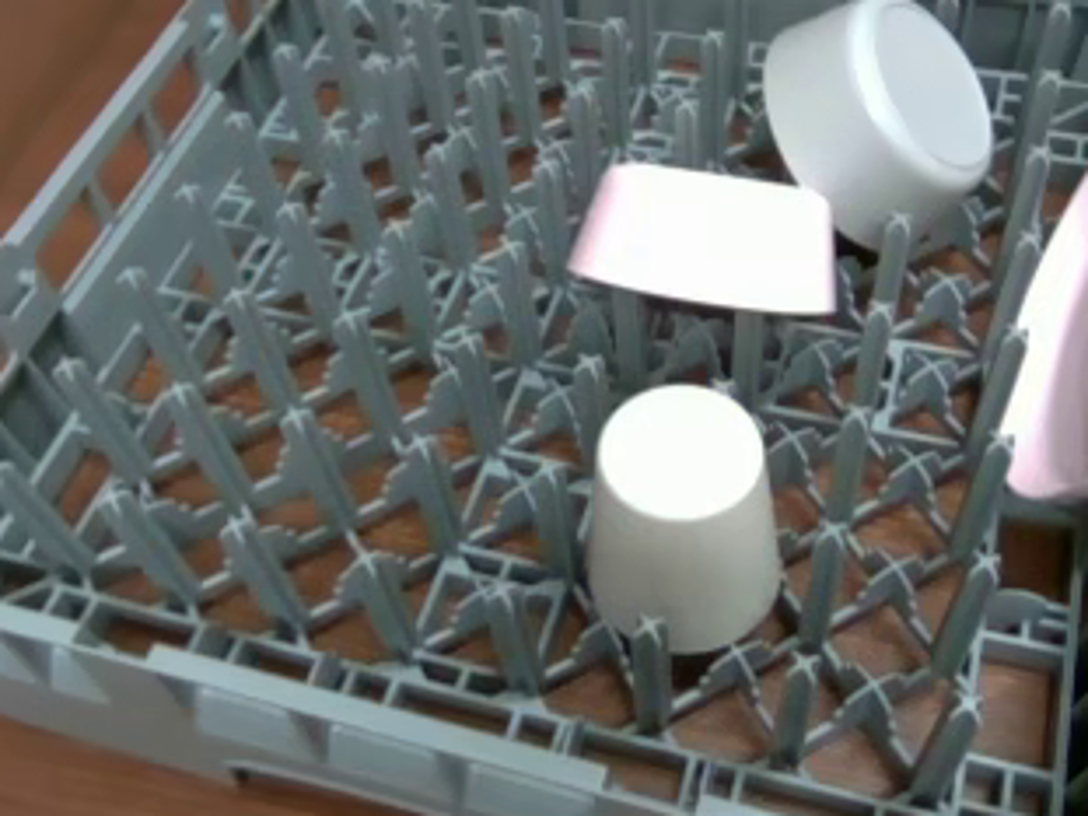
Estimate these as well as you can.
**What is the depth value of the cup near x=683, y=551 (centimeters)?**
~39 centimeters.

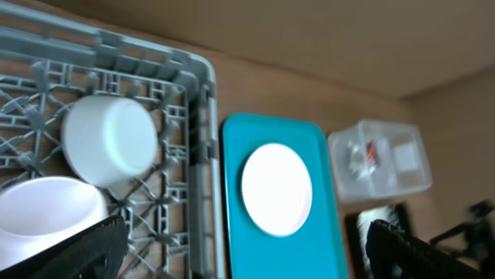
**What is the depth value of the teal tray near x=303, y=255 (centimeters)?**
~54 centimeters.

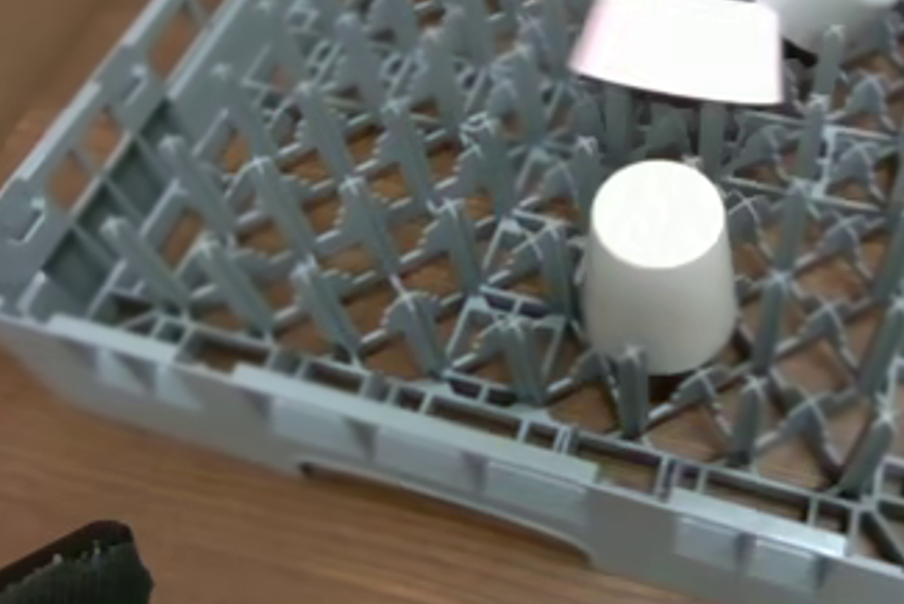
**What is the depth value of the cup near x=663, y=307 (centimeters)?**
~40 centimeters.

